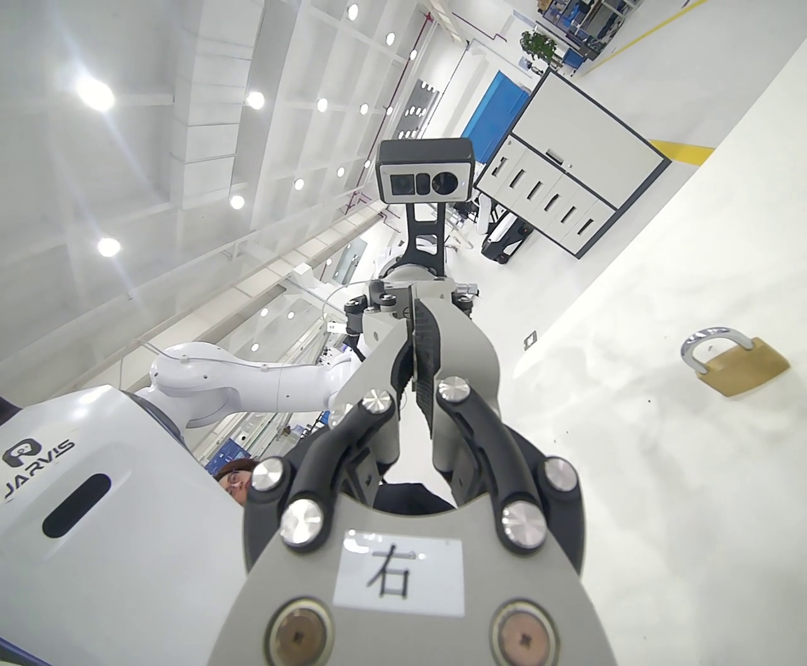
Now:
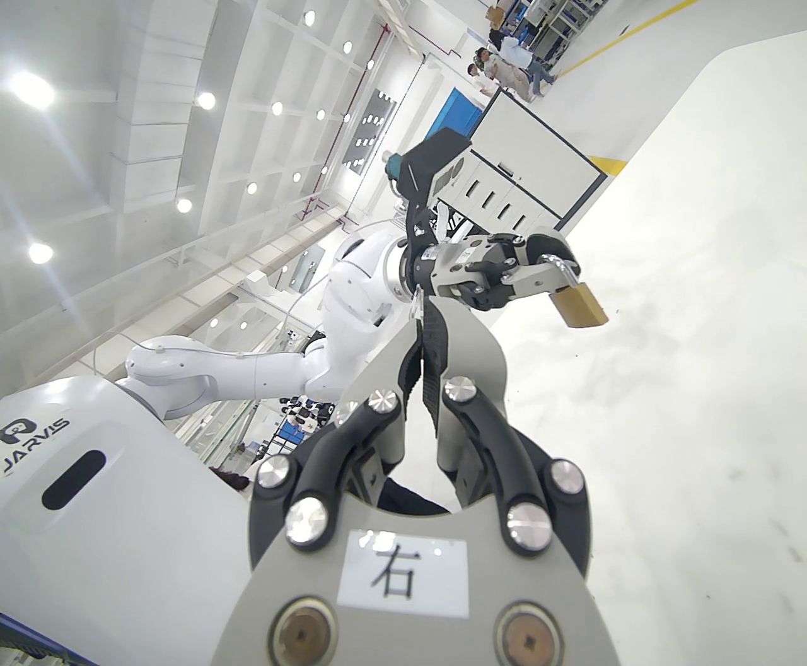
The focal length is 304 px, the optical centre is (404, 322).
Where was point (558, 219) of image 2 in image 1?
[614, 211]
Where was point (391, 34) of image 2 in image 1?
[434, 22]
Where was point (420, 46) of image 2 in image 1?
[464, 33]
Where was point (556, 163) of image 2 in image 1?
[617, 149]
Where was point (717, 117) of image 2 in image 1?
out of view
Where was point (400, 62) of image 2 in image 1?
[443, 50]
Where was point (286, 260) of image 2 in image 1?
[330, 253]
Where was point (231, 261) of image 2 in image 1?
[280, 254]
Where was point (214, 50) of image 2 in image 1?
[262, 50]
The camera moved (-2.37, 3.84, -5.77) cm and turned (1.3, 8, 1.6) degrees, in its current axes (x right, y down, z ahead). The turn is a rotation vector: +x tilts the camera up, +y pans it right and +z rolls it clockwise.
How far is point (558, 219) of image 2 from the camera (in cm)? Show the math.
Same point in image 1: (614, 211)
Lens distortion: small
Corrected for the turn = (614, 211) rotated by (-1.3, -8, -1.6) degrees = (552, 222)
Shift in x = 552 − 558 = -6 px, too small to triangulate
Depth by eye ≈ 197.7 cm
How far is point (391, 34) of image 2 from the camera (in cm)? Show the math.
Same point in image 1: (434, 22)
Lens distortion: too large to triangulate
Depth by eye ≈ 485.5 cm
